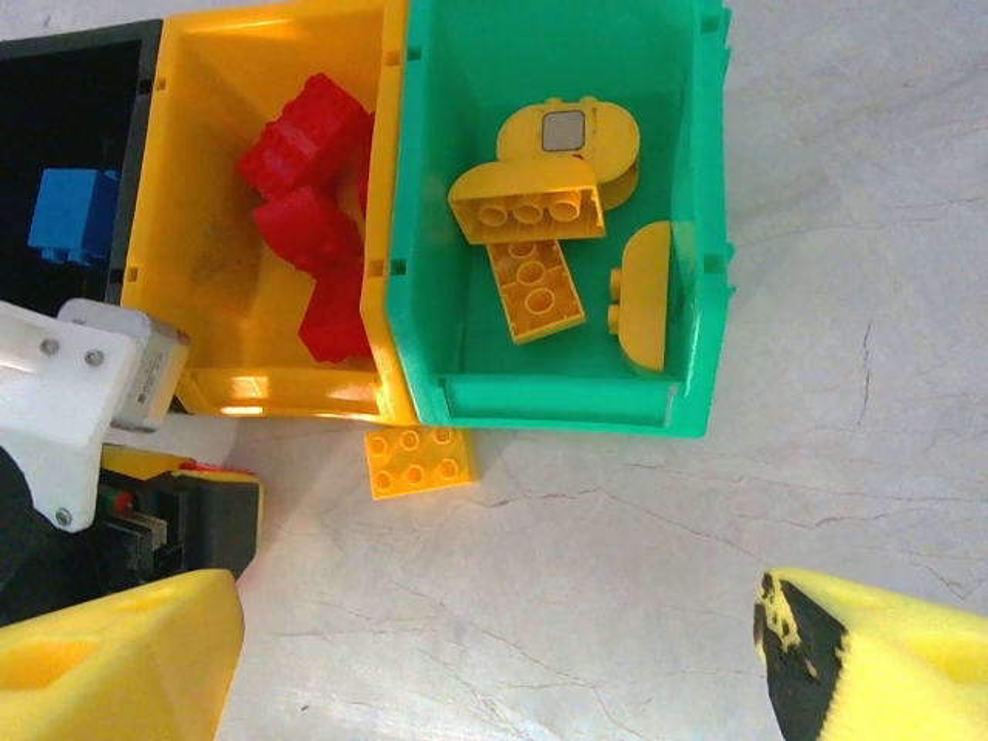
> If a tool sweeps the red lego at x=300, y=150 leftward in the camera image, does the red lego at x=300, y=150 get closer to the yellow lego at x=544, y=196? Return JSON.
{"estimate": "no"}
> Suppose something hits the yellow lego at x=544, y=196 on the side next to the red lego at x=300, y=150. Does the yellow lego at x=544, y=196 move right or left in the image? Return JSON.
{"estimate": "right"}
